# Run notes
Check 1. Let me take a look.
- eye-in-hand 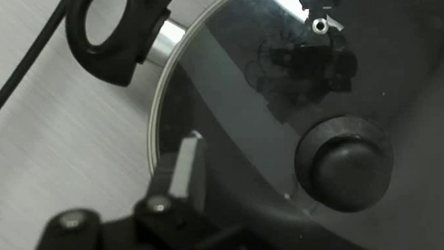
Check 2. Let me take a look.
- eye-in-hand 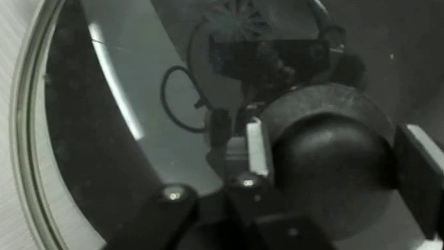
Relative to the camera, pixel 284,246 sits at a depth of 3.7 inches.
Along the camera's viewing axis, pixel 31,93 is 8.8 inches out.
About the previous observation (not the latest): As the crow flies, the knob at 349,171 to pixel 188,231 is 7.3 inches.
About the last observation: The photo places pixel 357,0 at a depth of 8.4 inches.
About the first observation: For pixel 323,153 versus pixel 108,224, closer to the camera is pixel 108,224.
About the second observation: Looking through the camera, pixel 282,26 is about 8.6 inches away.
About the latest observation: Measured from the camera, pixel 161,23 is 8.7 inches away.
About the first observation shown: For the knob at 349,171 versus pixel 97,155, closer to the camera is the knob at 349,171.
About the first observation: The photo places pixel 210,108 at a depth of 13.2 inches.
